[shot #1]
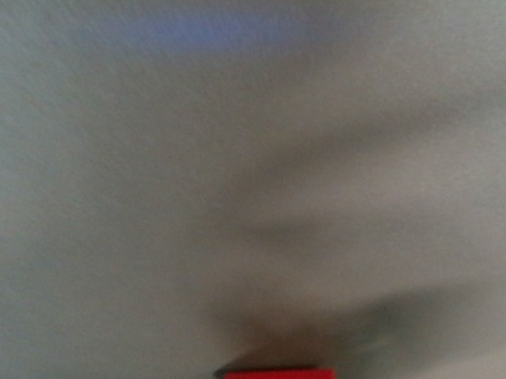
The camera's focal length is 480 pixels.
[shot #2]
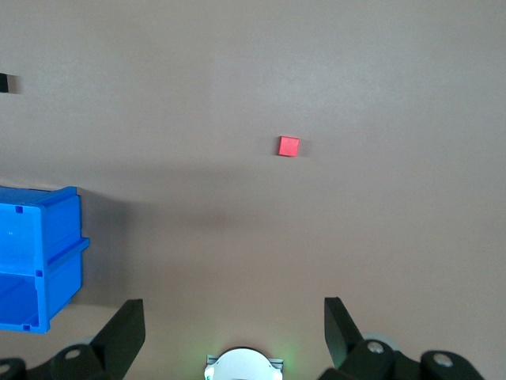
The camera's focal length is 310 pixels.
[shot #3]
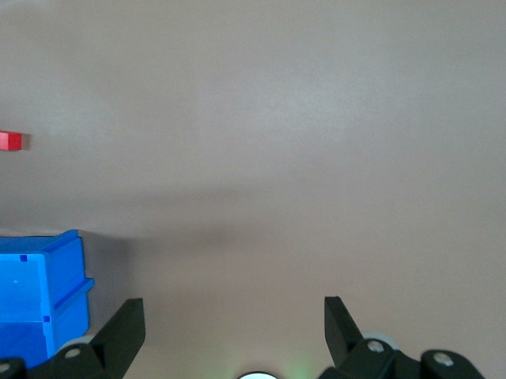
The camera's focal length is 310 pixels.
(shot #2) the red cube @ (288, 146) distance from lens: 59 cm
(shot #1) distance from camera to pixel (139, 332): 15 cm
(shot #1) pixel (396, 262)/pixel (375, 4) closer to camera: Pixel (375, 4)
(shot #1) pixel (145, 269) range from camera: 13 cm
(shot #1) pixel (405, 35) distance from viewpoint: 10 cm
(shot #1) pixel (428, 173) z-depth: 11 cm
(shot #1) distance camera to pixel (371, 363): 15 cm
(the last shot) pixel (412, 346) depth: 71 cm
